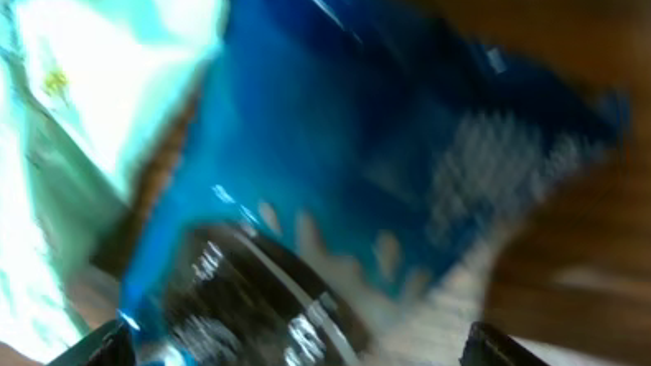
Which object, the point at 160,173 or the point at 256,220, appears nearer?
the point at 256,220

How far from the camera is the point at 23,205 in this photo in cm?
9.9

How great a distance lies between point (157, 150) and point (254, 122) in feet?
0.161

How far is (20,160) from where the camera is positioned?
9.4cm

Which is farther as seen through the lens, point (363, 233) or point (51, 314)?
point (51, 314)

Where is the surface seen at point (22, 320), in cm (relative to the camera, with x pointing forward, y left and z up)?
(11.4, 6.6, -3.0)

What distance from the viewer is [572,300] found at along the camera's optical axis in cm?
10.1

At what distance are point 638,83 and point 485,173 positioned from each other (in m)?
0.028

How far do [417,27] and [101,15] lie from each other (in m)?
0.051

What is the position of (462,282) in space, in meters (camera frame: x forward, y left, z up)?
(0.109, -0.027, -0.020)

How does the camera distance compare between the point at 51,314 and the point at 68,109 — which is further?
the point at 51,314

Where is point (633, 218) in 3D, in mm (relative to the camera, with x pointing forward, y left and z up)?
(92, -51, -6)

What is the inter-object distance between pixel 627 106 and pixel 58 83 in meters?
0.094

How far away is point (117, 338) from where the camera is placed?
3.45 inches

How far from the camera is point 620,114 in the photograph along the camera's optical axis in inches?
3.47

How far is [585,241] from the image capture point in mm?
97

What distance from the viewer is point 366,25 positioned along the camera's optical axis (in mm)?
84

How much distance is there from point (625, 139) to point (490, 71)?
2.5cm

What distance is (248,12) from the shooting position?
0.085 metres

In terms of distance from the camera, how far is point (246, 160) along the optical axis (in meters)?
0.087

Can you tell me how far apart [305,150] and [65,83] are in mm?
43
